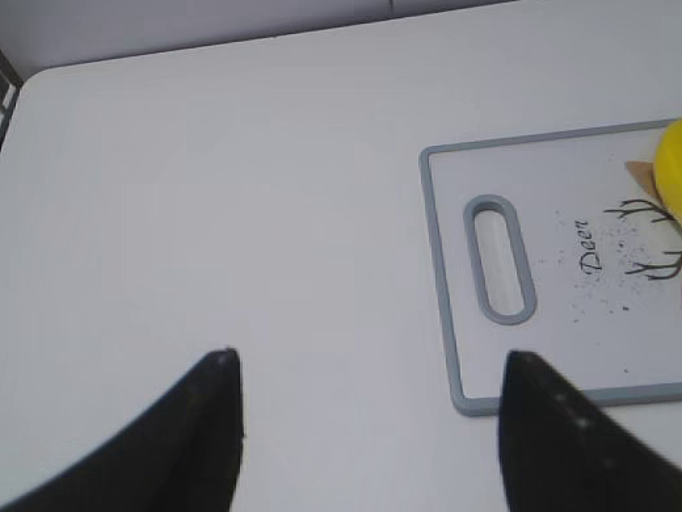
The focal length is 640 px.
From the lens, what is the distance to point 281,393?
44.9cm

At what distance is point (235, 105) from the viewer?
1.985 feet

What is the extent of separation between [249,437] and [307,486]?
51 millimetres

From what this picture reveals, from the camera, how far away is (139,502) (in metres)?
0.077

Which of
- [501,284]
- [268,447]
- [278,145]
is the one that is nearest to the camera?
[268,447]

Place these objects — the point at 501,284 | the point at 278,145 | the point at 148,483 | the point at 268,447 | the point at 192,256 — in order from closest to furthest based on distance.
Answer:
the point at 148,483, the point at 268,447, the point at 501,284, the point at 192,256, the point at 278,145

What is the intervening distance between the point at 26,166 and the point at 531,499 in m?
0.604

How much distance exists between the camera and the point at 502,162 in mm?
518

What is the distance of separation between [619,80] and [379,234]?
0.836ft

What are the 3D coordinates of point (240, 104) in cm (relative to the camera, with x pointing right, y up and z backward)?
(-9.5, 14.3, -60.5)

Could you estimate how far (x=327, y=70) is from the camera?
0.613 meters

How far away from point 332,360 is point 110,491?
38.3cm

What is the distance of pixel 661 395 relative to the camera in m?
0.405

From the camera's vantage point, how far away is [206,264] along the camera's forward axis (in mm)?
514

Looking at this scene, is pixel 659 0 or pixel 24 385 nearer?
pixel 24 385

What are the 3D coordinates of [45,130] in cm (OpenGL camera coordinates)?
(-28.3, 12.0, -62.4)

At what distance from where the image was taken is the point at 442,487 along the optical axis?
401mm

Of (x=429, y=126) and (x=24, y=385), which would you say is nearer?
(x=24, y=385)

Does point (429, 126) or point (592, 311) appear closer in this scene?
point (592, 311)

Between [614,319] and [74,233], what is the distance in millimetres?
430

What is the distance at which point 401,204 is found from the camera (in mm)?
517

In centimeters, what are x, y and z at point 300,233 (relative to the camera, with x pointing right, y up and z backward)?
(-3.2, 1.9, -51.7)

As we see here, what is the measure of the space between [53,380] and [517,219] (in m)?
0.362
